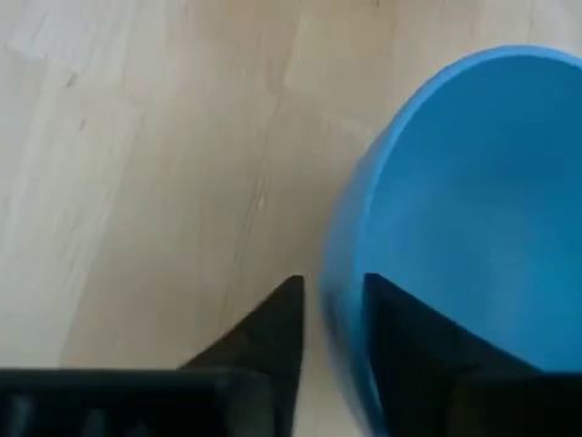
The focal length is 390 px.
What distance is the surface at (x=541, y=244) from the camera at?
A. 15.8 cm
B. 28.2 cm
A
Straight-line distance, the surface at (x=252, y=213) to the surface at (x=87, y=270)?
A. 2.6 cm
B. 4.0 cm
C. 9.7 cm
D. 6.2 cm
D
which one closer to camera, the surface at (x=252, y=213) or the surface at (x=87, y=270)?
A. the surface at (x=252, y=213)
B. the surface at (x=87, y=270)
B
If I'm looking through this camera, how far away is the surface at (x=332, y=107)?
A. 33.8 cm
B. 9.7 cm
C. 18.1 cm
C
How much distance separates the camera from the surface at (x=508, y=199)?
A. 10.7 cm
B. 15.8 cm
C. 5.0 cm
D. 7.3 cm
B
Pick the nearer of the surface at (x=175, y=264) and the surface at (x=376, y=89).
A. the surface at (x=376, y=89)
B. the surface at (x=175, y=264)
B
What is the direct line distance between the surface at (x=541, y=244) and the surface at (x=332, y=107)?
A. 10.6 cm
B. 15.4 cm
A
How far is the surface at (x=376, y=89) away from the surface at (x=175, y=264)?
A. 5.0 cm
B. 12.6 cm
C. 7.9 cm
B
